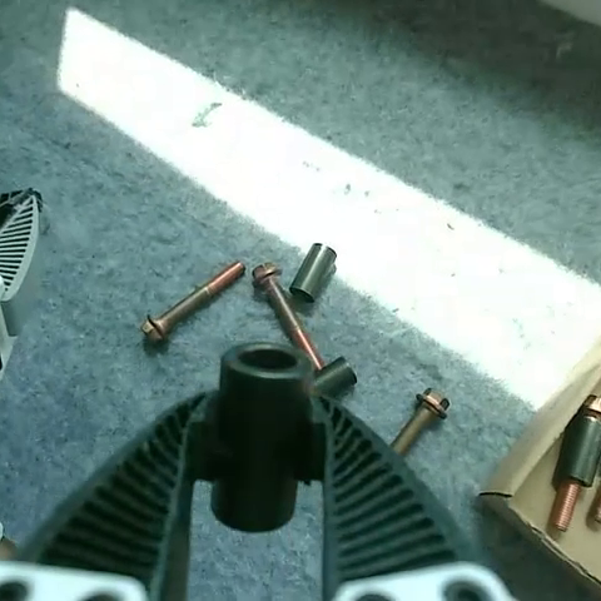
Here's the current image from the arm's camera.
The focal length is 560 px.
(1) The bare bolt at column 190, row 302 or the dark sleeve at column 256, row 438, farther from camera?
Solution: bare bolt
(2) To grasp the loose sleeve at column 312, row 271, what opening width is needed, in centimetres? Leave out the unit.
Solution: 1.9
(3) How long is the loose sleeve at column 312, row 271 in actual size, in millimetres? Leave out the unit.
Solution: 37
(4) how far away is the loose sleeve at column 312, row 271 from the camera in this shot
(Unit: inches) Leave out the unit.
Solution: 13.6
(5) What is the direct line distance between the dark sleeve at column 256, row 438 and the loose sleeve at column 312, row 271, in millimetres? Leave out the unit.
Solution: 240
